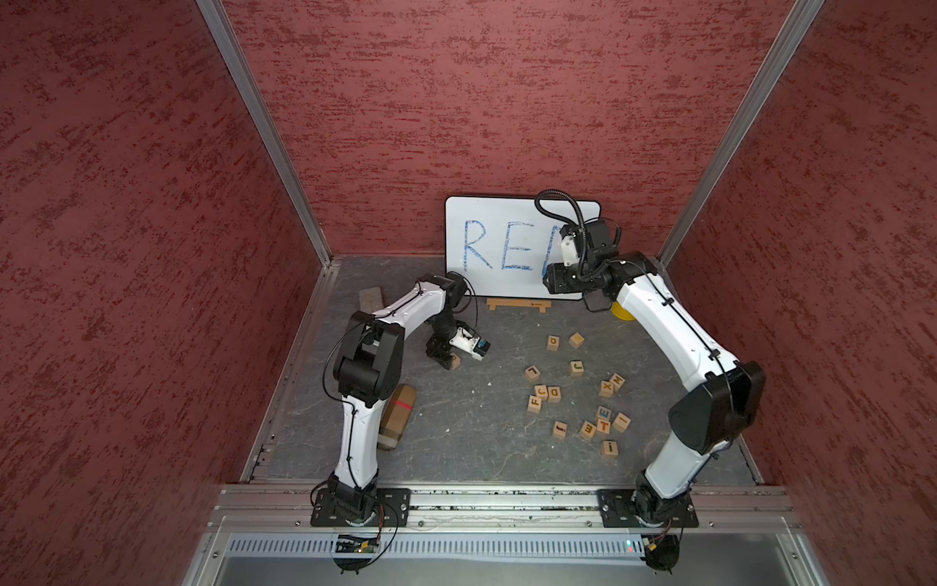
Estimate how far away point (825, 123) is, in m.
0.69
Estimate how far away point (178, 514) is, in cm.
66.3
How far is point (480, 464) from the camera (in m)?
0.82
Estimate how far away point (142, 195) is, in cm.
58.9
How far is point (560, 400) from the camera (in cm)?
90.2
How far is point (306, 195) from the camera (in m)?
1.08
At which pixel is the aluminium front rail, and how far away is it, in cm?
(236, 509), 77.4 cm
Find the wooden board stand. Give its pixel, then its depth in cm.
(542, 305), 105.4 cm
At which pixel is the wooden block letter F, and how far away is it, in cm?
(535, 404), 88.0 cm
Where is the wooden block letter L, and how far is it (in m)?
(531, 373), 0.928 m
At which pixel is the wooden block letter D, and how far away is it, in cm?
(554, 394), 89.6 cm
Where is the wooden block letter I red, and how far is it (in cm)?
(560, 429), 84.0 cm
